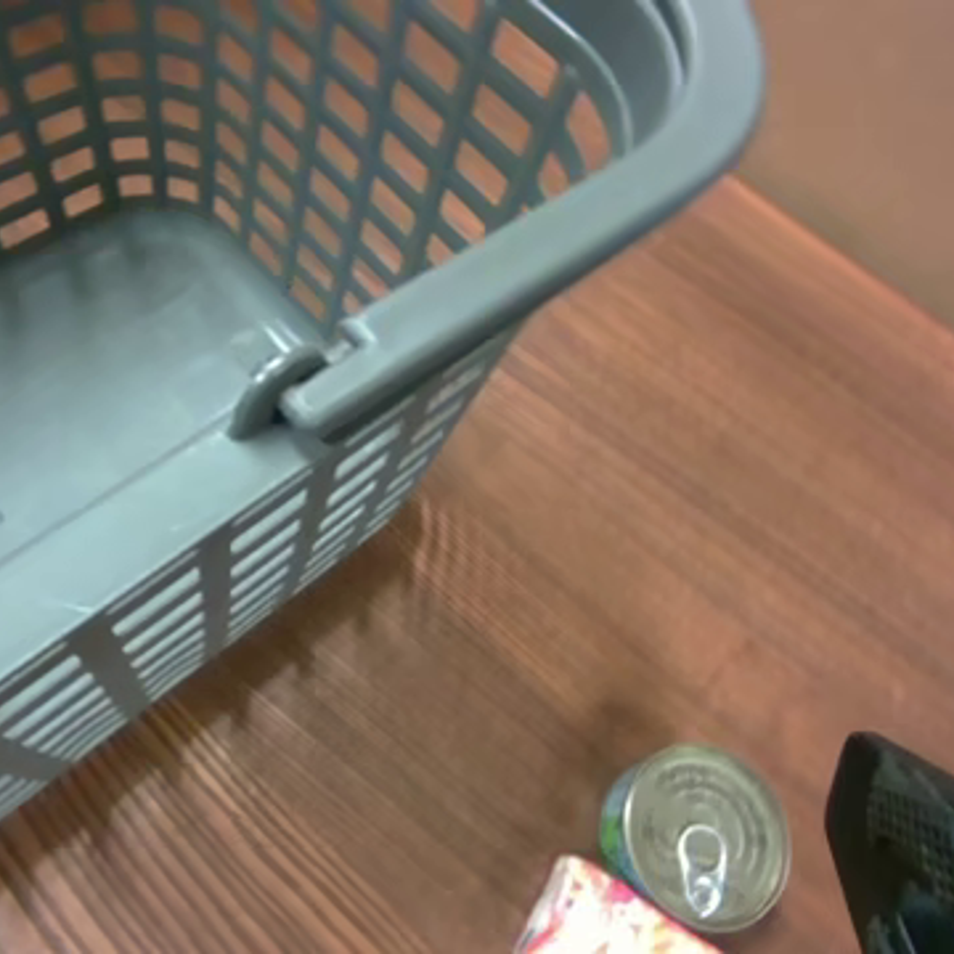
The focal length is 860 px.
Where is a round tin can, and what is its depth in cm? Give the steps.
Position in the image: (692, 812)
Endpoints: (651, 900), (750, 772)
Apparent span = sqrt((750 - 651)^2 + (900 - 772)^2) = 162 px
Real span: about 7.3 cm
Depth = focal length * real span / apparent span = 860 * 7.3 / 162 = 38.8 cm
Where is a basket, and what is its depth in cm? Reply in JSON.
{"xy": [49, 282], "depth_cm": 44.1}
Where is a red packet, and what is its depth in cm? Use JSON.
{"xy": [602, 915], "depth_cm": 34.3}
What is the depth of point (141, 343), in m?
0.437
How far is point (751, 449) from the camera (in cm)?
49.9
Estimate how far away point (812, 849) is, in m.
0.402
